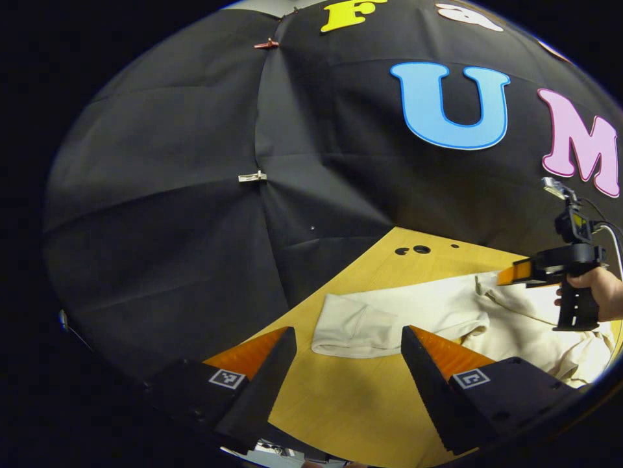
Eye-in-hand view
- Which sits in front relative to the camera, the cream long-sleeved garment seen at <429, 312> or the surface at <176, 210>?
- The cream long-sleeved garment seen at <429, 312>
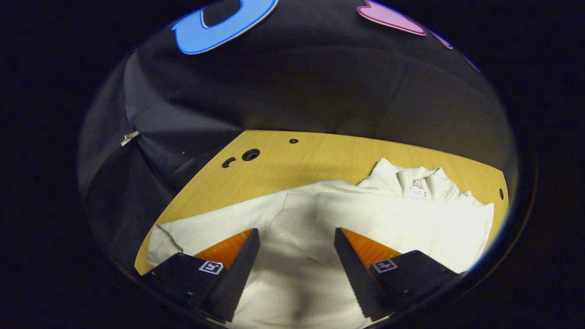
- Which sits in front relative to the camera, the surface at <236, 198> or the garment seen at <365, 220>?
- The garment seen at <365, 220>
